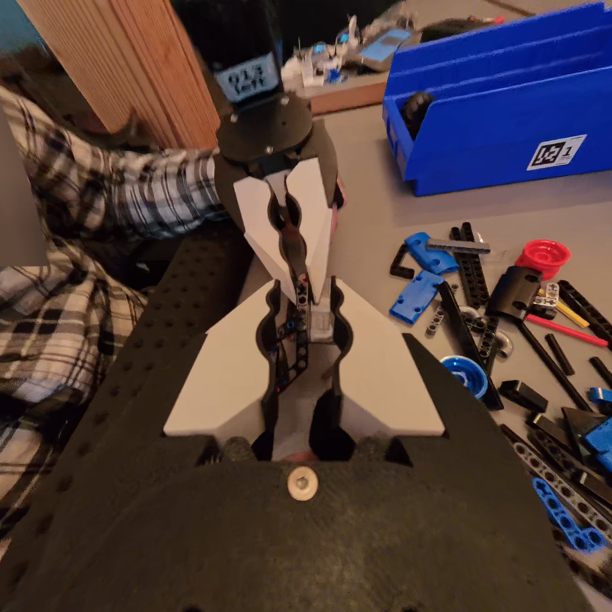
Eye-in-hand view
How far away does pixel <347, 327> sit from the point where this was shot?
Answer:
Around 0.097 m
Distance of pixel <453, 324> from the lens?
Answer:
Around 0.214 m
How far is pixel <218, 186> from me, looking through this camera?
Answer:
Around 0.190 m
I'd like to know the distance between pixel <129, 263> and pixel <608, 246>.
Answer:
Around 0.681 m
Tell me how far into the scene pixel <129, 263> sits, measured from the camera.
Answer:
Around 0.509 m
